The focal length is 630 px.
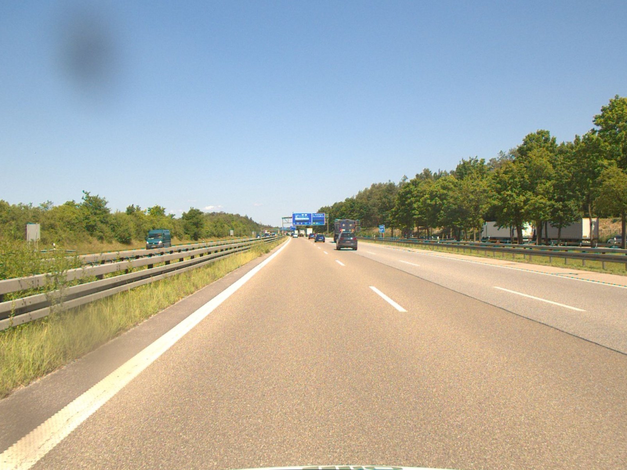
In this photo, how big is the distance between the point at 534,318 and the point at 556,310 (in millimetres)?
1564

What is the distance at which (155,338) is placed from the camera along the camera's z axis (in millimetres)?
9022

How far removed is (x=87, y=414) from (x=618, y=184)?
43.3 m

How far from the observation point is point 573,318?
37.2 ft

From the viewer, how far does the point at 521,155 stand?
71159 millimetres

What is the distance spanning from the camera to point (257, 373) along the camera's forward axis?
22.5 ft

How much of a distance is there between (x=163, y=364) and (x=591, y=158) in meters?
47.8

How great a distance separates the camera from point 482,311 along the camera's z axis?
12.4m

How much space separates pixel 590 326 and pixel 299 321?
15.8ft

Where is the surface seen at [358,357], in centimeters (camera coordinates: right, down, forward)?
(55, 142, 773)

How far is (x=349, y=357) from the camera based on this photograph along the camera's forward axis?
7.81m

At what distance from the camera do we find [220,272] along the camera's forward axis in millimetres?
21394

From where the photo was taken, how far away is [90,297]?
1025 centimetres

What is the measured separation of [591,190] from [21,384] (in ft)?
158

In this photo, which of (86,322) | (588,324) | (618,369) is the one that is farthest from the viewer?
(588,324)

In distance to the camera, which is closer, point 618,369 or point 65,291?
point 618,369

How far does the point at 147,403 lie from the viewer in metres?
5.65

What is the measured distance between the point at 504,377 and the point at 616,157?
4535cm

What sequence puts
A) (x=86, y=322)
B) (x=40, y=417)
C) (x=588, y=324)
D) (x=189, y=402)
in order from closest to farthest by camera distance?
(x=40, y=417), (x=189, y=402), (x=86, y=322), (x=588, y=324)

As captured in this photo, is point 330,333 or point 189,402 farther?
point 330,333

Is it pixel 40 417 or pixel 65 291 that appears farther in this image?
pixel 65 291

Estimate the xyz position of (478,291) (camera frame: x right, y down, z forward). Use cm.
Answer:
(432, 141, 1656)

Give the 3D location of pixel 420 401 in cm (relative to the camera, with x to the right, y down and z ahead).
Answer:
(98, 145, 580)
